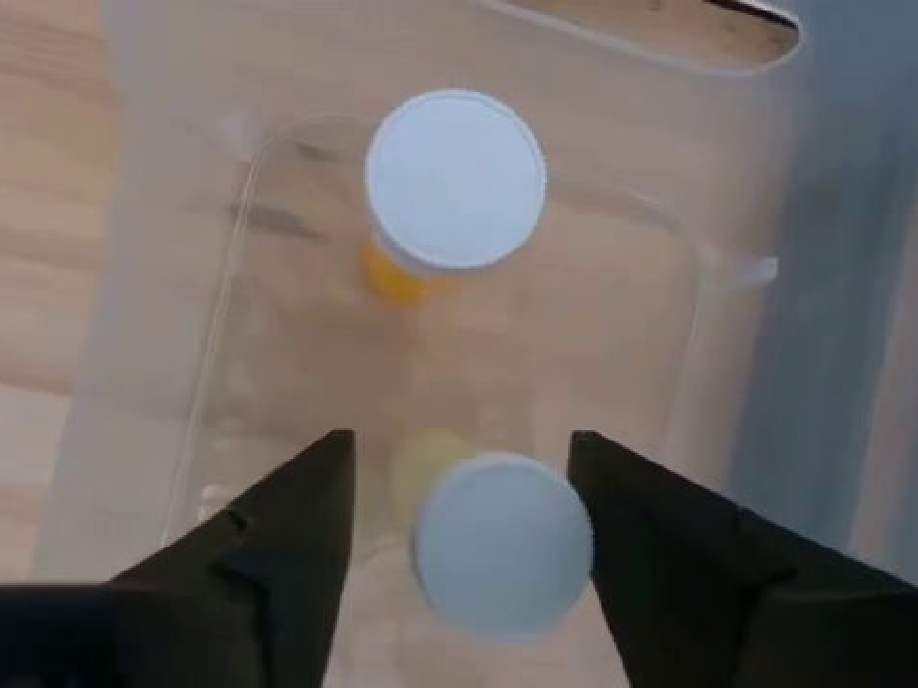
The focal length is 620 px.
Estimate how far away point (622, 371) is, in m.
0.163
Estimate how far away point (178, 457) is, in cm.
14.9
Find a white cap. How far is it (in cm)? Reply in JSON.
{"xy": [456, 169], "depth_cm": 9.1}
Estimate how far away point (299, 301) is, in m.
0.153
